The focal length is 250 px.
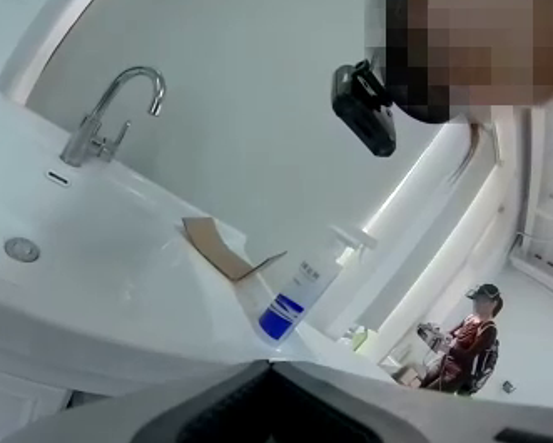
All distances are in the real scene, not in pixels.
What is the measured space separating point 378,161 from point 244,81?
2.645ft

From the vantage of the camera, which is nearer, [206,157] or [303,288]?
[303,288]

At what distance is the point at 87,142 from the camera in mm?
451

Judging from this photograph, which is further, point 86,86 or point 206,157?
point 206,157

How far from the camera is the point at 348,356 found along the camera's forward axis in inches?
45.37

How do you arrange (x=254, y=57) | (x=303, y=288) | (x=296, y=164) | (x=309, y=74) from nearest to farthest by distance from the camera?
(x=303, y=288) < (x=254, y=57) < (x=309, y=74) < (x=296, y=164)

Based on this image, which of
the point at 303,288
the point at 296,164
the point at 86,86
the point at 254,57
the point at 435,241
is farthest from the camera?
the point at 435,241

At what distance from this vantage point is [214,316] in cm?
37.8

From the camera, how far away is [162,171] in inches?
30.88

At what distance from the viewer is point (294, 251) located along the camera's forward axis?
1.246 meters

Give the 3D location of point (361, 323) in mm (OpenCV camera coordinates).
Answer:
(704, 829, 1918)

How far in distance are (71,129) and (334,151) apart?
989mm

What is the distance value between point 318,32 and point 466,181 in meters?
1.781

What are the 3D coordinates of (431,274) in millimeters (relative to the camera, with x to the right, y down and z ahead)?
(1421, 470, 2073)

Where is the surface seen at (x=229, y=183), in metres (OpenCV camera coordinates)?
(-0.172, -0.144, 0.923)

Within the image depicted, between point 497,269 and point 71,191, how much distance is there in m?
4.624

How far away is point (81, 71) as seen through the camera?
0.549 metres

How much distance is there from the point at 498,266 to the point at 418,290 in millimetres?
2239

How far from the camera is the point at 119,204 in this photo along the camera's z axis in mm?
498

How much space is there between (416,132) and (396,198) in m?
0.398

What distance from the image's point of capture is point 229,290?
501mm

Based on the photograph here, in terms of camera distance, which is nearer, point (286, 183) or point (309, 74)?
point (309, 74)

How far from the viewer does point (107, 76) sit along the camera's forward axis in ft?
1.941
